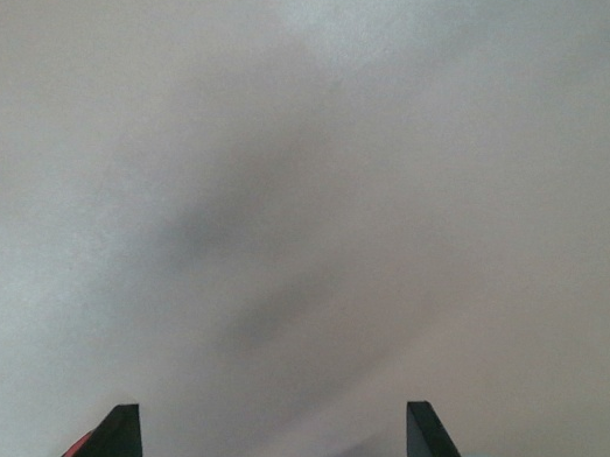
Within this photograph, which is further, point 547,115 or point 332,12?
point 547,115

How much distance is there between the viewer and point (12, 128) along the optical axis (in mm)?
332

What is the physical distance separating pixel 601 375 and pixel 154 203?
0.43 meters

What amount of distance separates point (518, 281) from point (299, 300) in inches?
7.25

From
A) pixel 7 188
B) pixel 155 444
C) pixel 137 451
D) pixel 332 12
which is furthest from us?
pixel 155 444

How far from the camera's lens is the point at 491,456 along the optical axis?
44.9 centimetres

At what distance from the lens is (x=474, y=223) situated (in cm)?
35.6

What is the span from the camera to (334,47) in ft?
1.02

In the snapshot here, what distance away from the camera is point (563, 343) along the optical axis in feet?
1.30

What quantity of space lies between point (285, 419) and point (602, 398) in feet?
0.99

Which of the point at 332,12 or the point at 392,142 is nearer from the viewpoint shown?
the point at 332,12

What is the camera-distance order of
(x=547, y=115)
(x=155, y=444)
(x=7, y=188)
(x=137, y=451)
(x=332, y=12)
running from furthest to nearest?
(x=155, y=444), (x=7, y=188), (x=547, y=115), (x=332, y=12), (x=137, y=451)

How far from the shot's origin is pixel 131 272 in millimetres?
374

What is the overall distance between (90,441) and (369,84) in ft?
0.90

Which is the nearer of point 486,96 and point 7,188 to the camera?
point 486,96

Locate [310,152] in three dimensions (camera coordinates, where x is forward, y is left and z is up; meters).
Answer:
(0.337, -0.004, 0.056)

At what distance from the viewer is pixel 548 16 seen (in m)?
0.30

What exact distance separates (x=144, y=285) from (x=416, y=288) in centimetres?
23.0

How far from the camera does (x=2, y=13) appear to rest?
0.30 m

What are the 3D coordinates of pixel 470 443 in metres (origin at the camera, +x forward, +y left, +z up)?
(0.442, -0.166, -0.216)

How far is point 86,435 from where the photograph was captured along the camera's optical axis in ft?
1.45

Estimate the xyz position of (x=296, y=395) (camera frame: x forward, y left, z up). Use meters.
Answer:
(0.421, 0.008, -0.159)

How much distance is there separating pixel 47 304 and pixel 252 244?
7.53 inches
